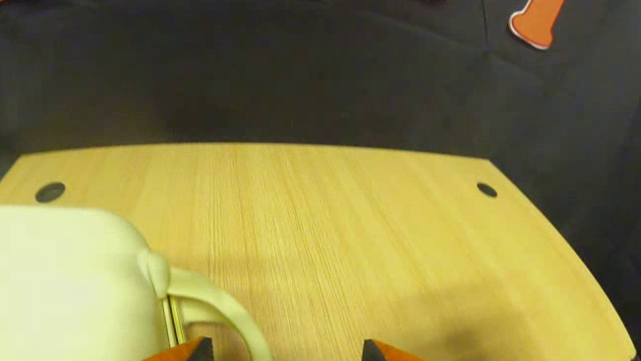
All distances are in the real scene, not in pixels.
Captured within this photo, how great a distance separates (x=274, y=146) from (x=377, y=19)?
31.3 centimetres

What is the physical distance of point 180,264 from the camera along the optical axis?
0.31m

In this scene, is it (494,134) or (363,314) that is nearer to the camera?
(363,314)

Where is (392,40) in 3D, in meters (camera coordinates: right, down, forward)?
(0.123, -0.265, 0.468)

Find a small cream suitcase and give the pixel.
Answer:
(42, 303)

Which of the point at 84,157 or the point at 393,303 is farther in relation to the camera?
the point at 84,157

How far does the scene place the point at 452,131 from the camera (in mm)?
650

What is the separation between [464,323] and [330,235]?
208mm

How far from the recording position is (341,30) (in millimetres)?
440

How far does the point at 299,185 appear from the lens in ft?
1.56

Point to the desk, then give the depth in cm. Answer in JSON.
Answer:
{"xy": [351, 234], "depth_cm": 40.2}

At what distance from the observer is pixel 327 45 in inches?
17.88

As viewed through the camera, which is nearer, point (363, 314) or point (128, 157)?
point (363, 314)

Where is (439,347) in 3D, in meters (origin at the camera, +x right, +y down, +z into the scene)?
(0.132, 0.193, 0.271)

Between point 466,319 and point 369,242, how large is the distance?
167 millimetres

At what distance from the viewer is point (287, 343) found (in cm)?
25.3

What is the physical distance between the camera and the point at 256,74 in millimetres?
462

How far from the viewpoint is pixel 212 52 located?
0.42 m

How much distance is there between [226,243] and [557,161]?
78.2 centimetres
